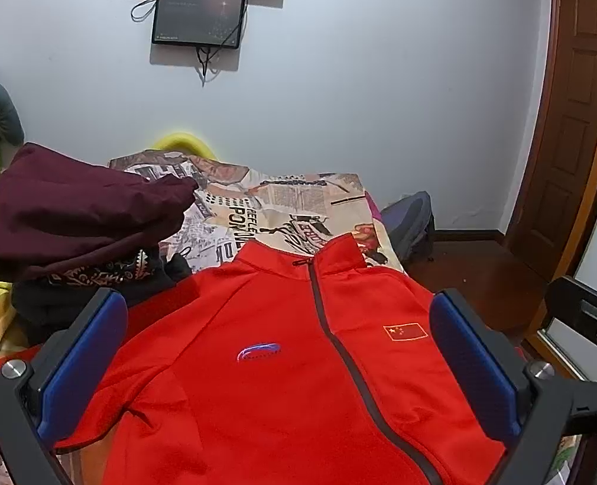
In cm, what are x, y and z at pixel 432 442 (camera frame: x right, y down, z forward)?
(12.0, 18.3, 27.6)

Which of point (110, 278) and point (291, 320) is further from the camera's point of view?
point (291, 320)

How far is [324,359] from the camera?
427mm

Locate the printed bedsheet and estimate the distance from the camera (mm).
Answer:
[278, 203], 955 mm

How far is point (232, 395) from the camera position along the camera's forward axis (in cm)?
38.0

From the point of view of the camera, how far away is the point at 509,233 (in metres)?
2.197

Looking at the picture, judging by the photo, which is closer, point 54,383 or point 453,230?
point 54,383

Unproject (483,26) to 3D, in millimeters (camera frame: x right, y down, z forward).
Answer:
(1076, -1164, 1595)

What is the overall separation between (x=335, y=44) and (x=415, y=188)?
925 mm

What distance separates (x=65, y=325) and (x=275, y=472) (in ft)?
1.123

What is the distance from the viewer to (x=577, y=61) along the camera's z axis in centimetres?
143.6

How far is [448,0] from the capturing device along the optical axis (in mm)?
1490

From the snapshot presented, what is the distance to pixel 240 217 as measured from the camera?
2.889 feet

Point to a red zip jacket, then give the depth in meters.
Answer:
[289, 388], 0.390 meters

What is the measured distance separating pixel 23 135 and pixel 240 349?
1671 millimetres

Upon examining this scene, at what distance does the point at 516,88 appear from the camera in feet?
5.999

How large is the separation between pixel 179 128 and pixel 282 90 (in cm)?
51.4

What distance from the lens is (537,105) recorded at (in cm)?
183.7

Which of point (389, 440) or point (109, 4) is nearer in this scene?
point (389, 440)
